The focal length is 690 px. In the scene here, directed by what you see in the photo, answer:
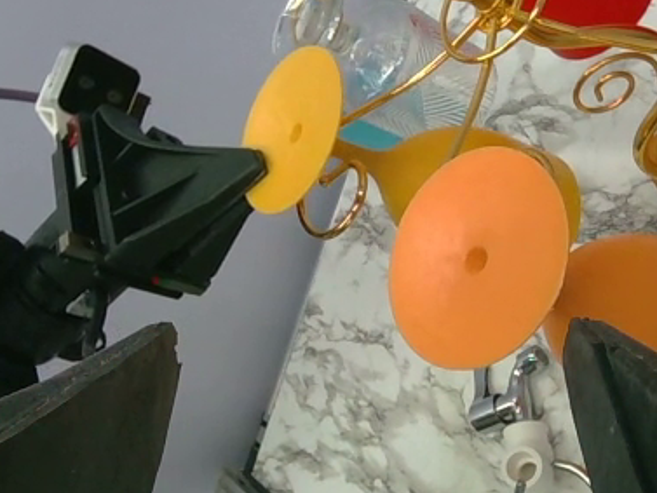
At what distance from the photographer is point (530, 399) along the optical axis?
573 mm

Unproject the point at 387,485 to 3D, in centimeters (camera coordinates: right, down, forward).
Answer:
(6.1, 24.4, 69.5)

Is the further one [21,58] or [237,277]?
[237,277]

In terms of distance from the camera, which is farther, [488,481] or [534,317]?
[488,481]

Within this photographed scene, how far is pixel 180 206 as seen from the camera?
33.1cm

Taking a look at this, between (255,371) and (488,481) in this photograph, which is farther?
(255,371)

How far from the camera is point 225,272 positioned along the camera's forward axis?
895 millimetres

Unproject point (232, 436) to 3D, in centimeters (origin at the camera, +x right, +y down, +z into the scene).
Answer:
(-12.8, 25.7, 94.2)

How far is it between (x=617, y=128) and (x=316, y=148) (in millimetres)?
408

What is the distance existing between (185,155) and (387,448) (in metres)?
0.469

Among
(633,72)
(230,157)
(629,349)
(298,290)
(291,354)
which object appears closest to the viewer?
(629,349)

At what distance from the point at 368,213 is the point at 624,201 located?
0.348 metres

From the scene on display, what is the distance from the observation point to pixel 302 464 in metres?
0.817

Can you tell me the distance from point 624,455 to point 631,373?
0.015 metres

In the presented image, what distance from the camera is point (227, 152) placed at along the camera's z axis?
0.322 metres

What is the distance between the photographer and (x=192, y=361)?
0.892 metres

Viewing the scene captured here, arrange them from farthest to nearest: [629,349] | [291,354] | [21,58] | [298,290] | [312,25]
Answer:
[298,290], [291,354], [21,58], [312,25], [629,349]

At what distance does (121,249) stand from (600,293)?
21.4 centimetres

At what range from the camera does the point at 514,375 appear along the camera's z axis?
23.06 inches

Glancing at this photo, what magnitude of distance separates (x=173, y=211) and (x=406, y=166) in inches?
4.44

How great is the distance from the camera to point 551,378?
1.877ft

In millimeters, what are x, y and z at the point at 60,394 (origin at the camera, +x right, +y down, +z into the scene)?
(-40, 22, 107)

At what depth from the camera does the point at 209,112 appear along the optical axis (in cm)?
84.9
